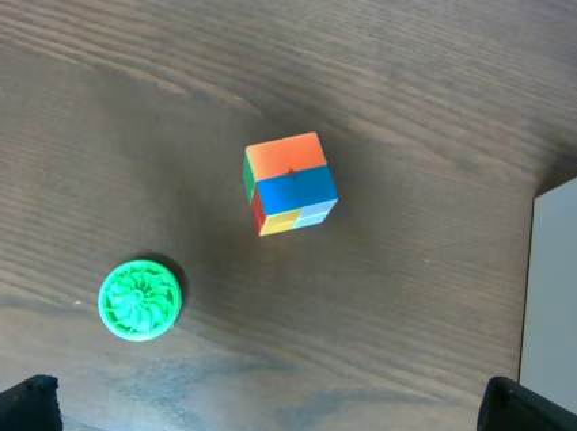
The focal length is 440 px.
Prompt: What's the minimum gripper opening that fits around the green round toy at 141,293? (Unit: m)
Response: 0.051 m.

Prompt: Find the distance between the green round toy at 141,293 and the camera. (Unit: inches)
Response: 11.0 in.

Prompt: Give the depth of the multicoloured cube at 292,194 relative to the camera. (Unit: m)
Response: 0.280 m.

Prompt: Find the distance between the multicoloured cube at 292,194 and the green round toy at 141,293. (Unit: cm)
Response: 11.4 cm.

